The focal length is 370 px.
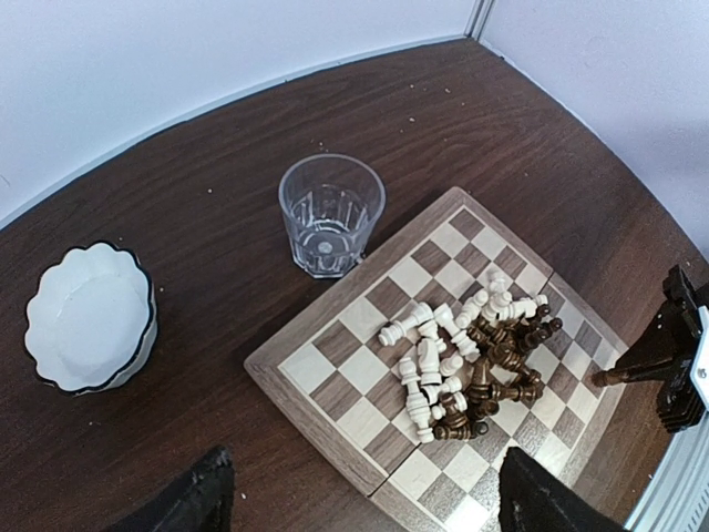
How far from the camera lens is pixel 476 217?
1.248ft

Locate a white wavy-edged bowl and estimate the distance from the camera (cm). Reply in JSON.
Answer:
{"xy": [90, 316], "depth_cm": 28.7}

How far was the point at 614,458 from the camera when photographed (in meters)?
0.303

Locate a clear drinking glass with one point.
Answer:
(330, 214)

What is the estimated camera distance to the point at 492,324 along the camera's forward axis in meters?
0.324

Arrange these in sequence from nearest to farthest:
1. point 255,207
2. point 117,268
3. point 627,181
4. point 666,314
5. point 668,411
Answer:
point 668,411
point 666,314
point 117,268
point 255,207
point 627,181

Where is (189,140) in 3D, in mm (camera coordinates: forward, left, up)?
(409, 217, 170)

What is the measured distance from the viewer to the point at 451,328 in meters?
0.305

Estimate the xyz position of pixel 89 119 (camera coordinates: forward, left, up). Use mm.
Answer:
(344, 337, 193)

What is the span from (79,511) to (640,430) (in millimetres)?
572

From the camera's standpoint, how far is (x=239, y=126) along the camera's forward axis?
1.406 feet

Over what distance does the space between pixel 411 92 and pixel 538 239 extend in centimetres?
28.5

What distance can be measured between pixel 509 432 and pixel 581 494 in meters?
0.123

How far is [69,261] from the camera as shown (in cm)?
27.6

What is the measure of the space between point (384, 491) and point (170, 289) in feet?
0.851

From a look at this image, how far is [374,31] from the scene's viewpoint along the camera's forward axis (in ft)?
1.774

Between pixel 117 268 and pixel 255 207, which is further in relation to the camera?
pixel 255 207

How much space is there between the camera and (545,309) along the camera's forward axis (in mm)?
310

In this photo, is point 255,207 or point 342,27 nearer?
point 255,207
